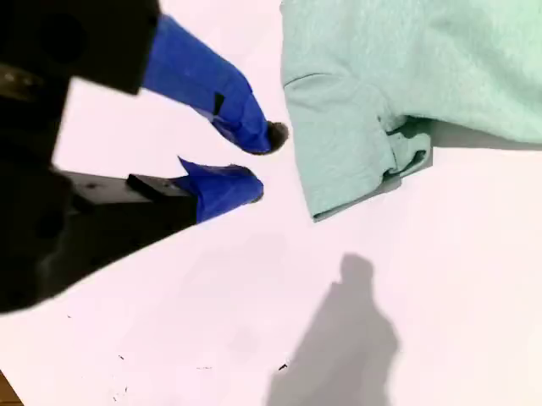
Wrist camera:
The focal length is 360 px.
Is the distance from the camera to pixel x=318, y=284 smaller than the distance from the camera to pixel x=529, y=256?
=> no
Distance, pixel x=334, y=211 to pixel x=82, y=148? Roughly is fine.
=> about 30 centimetres
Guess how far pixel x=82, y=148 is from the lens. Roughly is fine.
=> about 36 centimetres
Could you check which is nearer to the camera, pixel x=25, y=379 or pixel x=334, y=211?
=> pixel x=334, y=211
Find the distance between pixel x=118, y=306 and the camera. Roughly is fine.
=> about 26 centimetres
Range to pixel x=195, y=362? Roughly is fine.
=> about 20 centimetres
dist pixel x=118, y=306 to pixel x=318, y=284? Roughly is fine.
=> about 17 centimetres
